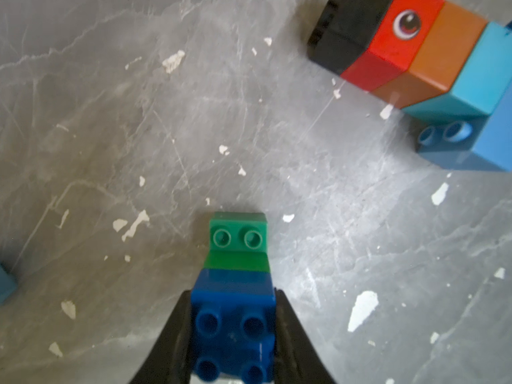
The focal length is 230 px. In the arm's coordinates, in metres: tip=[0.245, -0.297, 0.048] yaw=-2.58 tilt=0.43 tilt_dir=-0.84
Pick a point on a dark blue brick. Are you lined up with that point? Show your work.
Dark blue brick: pixel (232, 329)
Going straight down, the gripper lands at: (226, 303)
Error right in the picture ~ 0.003 m
Error up in the picture ~ -0.001 m
Picture right, in the arm's axes = (cos(yaw), sin(yaw)) = (cos(-2.58), sin(-2.58)) = (-0.846, -0.533)
Picture up, in the arm's axes = (-sin(yaw), cos(yaw)) = (0.533, -0.846)
Move = error right * picture right + error up * picture up = 0.003 * (-0.846, -0.533) + (-0.001) * (0.533, -0.846) = (-0.003, -0.001) m
New position = tip + move = (0.245, -0.297) + (-0.003, -0.001) = (0.242, -0.298) m
Length of the move = sqrt((-0.003)**2 + (-0.001)**2) = 0.003 m
Lined up (within 0.02 m)? 0.003 < 0.02, so yes
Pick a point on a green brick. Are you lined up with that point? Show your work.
Green brick: pixel (238, 239)
Going straight down, the gripper lands at: (226, 303)
Error right in the picture ~ 0.004 m
Error up in the picture ~ 0.019 m
Picture right, in the arm's axes = (cos(yaw), sin(yaw)) = (cos(-2.58), sin(-2.58)) = (-0.846, -0.533)
Picture up, in the arm's axes = (-sin(yaw), cos(yaw)) = (0.533, -0.846)
Move = error right * picture right + error up * picture up = 0.004 * (-0.846, -0.533) + 0.019 * (0.533, -0.846) = (0.007, -0.018) m
New position = tip + move = (0.245, -0.297) + (0.007, -0.018) = (0.252, -0.315) m
Length of the move = sqrt(0.007**2 + (-0.018)**2) = 0.019 m
Lined up (within 0.02 m)? 0.019 < 0.02, so yes
